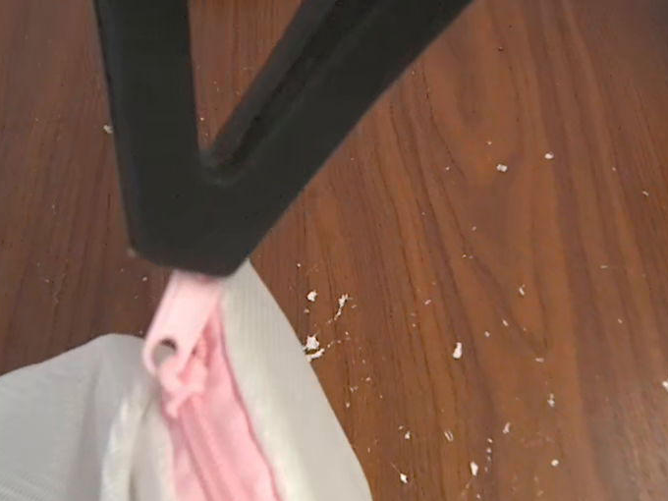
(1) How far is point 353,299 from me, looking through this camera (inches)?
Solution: About 12.3 inches from the camera.
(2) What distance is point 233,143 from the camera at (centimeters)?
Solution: The camera is 9.9 centimeters from point 233,143.
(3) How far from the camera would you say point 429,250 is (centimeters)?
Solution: Roughly 32.1 centimeters.
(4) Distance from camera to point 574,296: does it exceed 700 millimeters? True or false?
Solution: False.
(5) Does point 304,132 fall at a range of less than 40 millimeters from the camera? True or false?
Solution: False.
